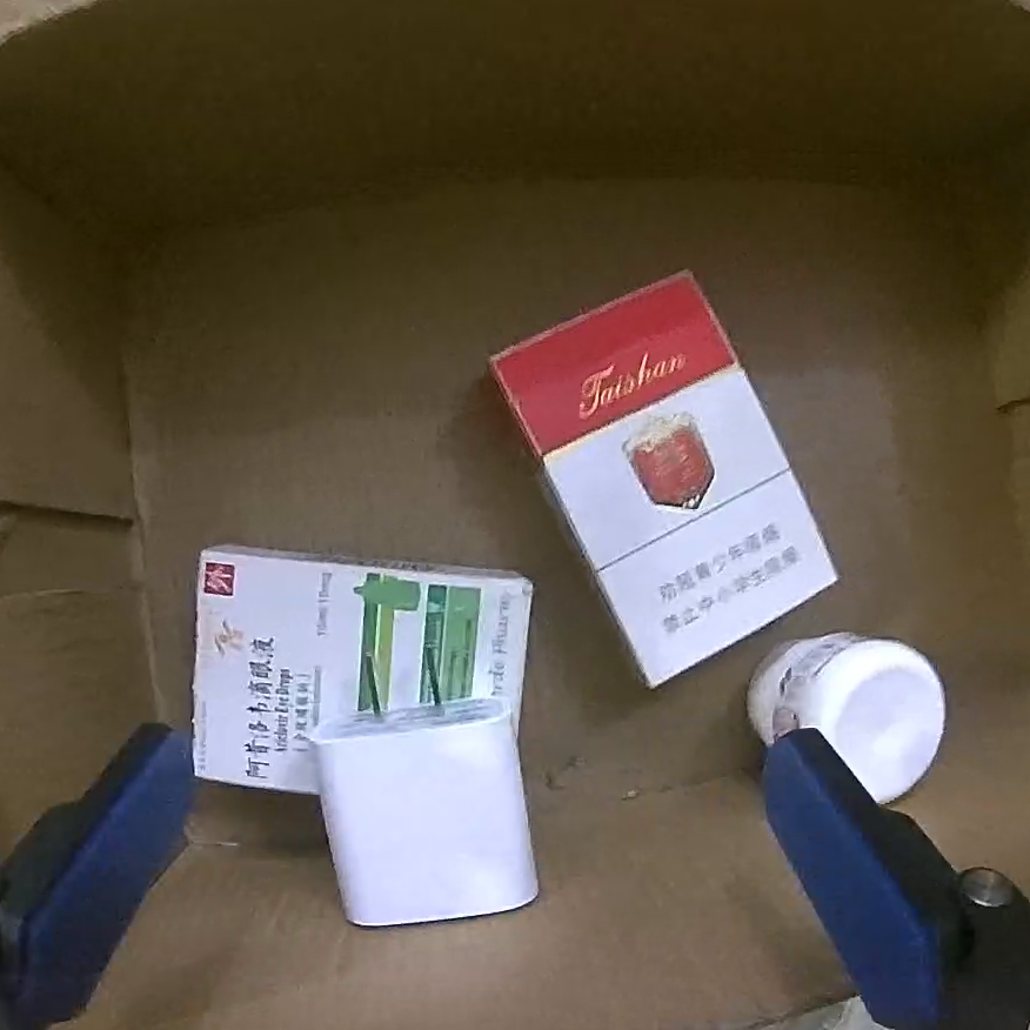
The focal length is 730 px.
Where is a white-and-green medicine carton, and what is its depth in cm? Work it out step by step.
Pixel: (306, 643)
Edges: (196, 662), (521, 693)
Size in the image = √((521 - 196)² + (693 - 662)²) = 326 px
Actual size ≈ 7.8 cm
Distance from the camera = focal length · actual size / size in the image = 730 · 7.8 / 326 = 17.5 cm
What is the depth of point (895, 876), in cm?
6.6
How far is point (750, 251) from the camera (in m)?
0.191
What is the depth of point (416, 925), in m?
0.133
